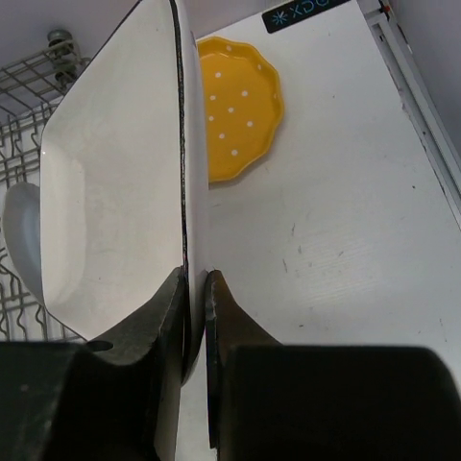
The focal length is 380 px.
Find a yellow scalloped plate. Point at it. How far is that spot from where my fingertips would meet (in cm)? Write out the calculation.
Where the fingertips would meet: pixel (197, 278), depth ≈ 14.9 cm
Yellow scalloped plate: pixel (244, 103), depth ≈ 46.8 cm
Ahead = object depth − fingertip depth = 46.8 − 14.9 = 31.9 cm
Right of the fingertips ≈ 4.5 cm
Down from the fingertips ≈ -18.2 cm
Total distance = √(ahead² + right² + down²) = √(31.9² + 4.5² + (-18.2)²) = 37.0 cm
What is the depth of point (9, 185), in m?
0.55
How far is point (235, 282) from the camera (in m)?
0.45
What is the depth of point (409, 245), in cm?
40.6
